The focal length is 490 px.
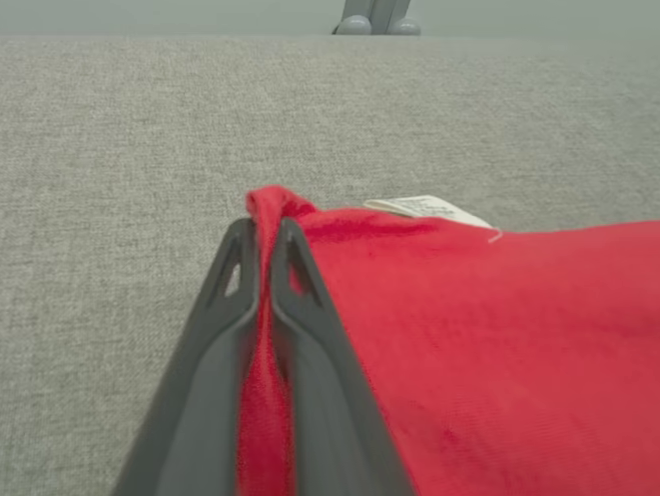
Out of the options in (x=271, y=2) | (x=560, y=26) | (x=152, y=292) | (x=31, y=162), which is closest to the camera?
(x=152, y=292)

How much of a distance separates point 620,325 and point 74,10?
51.2cm

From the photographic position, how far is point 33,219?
13.4cm

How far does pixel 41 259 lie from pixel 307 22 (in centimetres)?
47.1

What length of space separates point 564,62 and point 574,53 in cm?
1.5

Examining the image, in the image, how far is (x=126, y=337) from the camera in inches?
4.65

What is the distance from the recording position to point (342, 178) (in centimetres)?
16.9

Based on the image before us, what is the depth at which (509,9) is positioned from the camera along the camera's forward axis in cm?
58.6

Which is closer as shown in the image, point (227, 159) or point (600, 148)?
point (227, 159)

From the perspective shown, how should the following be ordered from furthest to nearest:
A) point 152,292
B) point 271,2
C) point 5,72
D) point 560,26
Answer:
point 560,26 > point 271,2 > point 5,72 > point 152,292

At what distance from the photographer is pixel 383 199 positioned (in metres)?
0.16

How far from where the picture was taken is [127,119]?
0.17 m

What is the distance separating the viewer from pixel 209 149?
16.7 cm

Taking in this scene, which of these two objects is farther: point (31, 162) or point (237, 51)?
point (237, 51)

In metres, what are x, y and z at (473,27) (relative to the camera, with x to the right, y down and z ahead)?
(0.173, -0.265, 0.591)

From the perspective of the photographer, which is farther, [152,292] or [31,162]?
[31,162]

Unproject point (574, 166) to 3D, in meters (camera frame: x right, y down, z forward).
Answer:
(0.093, -0.032, 0.198)

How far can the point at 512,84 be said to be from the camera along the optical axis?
9.24 inches

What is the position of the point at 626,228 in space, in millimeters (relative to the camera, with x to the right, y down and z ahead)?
(96, -7, 173)

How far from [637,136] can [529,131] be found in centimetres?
4.9

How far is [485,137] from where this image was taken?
201 millimetres

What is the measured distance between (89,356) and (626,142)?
21.9 cm
